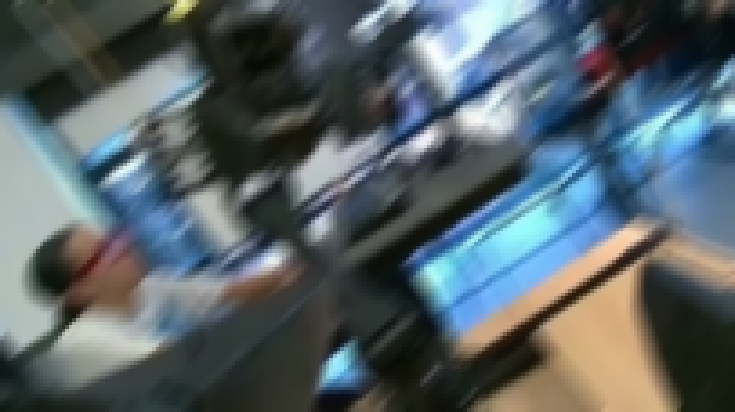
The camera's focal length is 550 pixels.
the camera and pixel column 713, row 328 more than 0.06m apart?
yes
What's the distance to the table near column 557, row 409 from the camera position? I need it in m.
about 0.58m
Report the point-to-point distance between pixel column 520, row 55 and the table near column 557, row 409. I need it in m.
about 2.99m
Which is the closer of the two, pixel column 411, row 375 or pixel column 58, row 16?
pixel column 411, row 375
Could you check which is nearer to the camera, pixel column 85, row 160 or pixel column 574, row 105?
pixel column 574, row 105
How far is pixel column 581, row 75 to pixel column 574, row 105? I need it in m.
about 0.14m
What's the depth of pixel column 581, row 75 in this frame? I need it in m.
about 2.43m
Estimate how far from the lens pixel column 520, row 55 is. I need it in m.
about 3.24m
